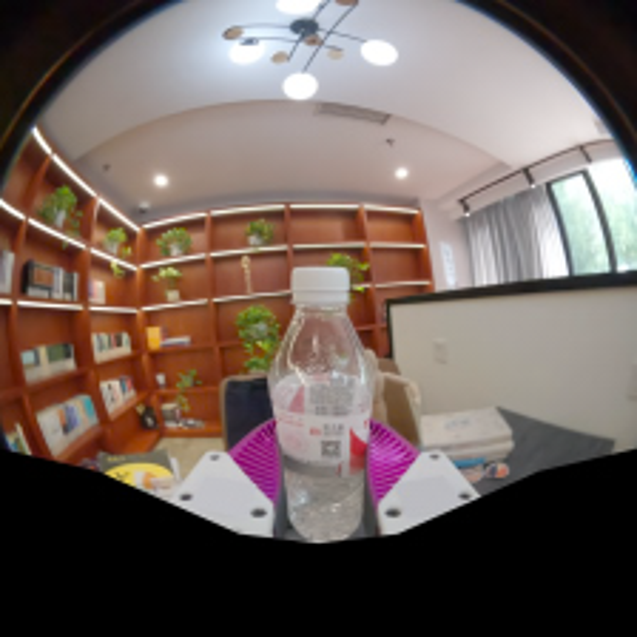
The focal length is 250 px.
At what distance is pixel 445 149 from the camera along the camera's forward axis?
4.999ft

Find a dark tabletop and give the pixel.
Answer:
(547, 445)

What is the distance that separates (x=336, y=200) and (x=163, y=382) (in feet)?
8.755

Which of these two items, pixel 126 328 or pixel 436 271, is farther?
pixel 436 271

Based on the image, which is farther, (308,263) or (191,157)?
(308,263)

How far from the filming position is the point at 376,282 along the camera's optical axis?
102.22 inches

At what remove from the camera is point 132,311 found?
6.225 feet

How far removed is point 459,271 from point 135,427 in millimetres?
4021

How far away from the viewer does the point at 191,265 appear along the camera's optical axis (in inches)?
88.88

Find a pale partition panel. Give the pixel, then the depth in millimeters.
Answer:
(513, 348), 602 millimeters

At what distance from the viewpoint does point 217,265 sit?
2.307 metres

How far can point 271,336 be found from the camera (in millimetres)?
2184

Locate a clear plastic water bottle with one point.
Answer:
(322, 385)

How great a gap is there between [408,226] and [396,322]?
190.5 centimetres

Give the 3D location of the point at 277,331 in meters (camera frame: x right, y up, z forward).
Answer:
(-0.378, -0.122, 2.209)

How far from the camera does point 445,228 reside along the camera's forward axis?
8.498 feet

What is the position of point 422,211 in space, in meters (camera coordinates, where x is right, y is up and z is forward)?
(1.190, 1.226, 2.525)

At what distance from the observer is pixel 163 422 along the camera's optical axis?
6.904 ft

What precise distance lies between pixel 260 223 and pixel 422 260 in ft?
5.970

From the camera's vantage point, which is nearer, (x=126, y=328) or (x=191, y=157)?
(x=191, y=157)
